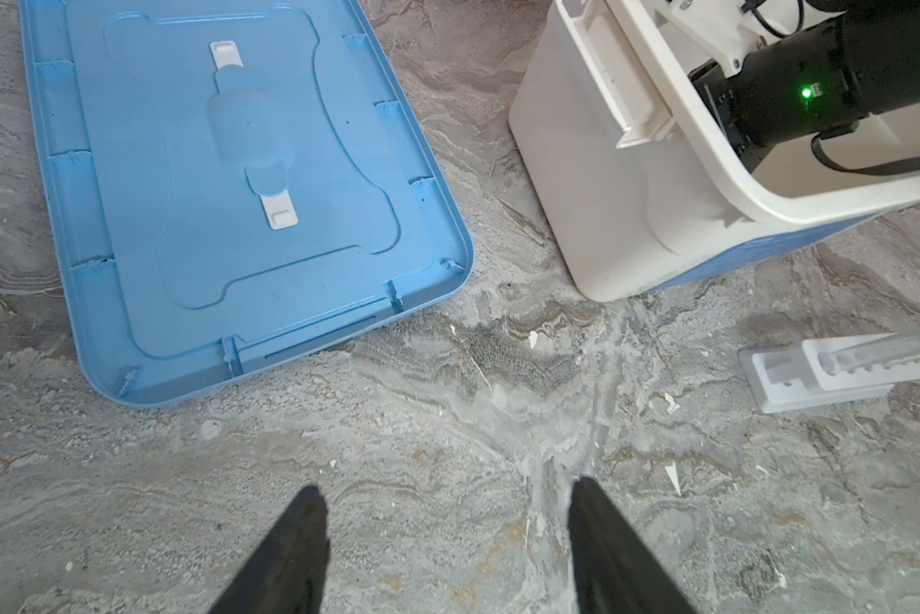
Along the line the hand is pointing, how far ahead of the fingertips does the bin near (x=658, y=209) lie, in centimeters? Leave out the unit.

19.1

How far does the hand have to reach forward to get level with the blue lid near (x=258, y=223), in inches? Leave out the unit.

9.0

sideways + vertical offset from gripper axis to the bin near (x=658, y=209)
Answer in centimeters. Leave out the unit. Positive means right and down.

12.8, 2.2

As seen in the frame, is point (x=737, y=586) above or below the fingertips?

below

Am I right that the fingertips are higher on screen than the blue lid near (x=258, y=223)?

no

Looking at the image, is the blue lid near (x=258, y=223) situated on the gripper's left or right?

left

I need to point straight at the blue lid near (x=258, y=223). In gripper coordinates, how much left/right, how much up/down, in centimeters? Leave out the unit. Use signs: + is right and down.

-12.4, 4.7

